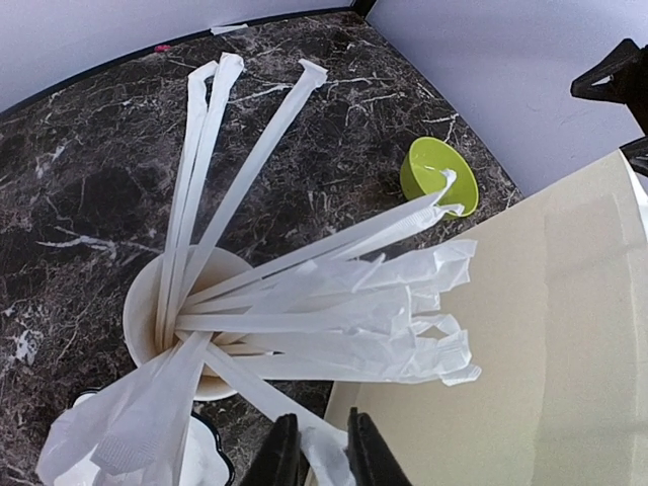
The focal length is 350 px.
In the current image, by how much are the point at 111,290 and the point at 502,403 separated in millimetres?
293

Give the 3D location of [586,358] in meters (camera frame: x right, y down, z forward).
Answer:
(0.108, 0.046, 0.104)

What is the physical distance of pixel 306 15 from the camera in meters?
0.517

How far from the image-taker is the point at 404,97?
0.521 m

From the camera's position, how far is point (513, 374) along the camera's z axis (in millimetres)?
133

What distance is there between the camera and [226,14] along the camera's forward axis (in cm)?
43.4

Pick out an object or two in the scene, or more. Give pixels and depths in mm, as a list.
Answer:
- wrapped straw (329, 457): 71 mm

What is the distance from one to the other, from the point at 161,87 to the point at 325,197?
23.6 cm

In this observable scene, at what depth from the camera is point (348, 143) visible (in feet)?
1.408

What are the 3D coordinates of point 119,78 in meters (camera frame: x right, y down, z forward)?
(-0.233, -0.197, 0.336)

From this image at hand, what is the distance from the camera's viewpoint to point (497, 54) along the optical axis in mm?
518

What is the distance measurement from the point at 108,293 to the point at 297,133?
10.78 inches

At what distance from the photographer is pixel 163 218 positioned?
0.305 m

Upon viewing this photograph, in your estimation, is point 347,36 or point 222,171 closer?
point 222,171

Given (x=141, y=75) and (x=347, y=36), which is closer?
(x=141, y=75)

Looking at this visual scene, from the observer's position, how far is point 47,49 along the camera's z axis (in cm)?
26.4

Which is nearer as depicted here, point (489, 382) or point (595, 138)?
point (489, 382)

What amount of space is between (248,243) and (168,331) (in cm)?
15.1
